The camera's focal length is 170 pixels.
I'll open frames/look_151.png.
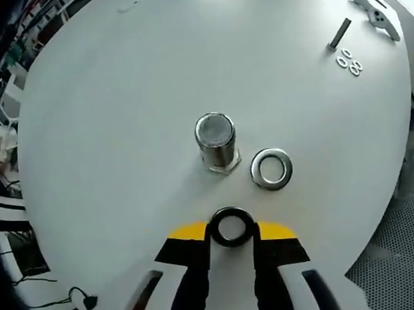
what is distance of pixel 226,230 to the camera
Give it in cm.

12.9cm

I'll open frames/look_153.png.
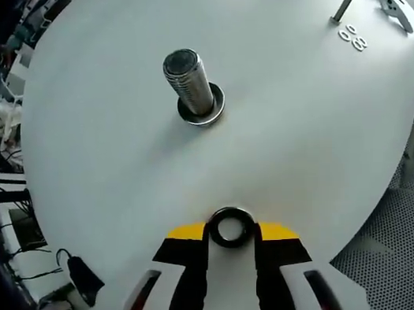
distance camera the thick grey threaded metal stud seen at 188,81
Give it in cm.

7.4cm

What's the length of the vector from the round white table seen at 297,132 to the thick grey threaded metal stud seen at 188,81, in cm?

9.7cm

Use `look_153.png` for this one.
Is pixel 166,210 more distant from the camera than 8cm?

yes

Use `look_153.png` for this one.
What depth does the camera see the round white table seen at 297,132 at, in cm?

12.1cm

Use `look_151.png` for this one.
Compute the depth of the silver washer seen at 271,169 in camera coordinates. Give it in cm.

13.3cm

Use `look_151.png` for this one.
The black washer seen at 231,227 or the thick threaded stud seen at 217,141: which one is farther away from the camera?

the black washer

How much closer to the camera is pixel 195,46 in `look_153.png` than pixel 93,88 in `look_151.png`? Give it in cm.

4.3cm

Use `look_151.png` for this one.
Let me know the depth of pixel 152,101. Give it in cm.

16.3cm

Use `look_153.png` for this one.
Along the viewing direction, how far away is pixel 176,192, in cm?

13.3cm

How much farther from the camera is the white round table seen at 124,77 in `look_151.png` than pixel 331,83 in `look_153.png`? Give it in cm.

6.0cm

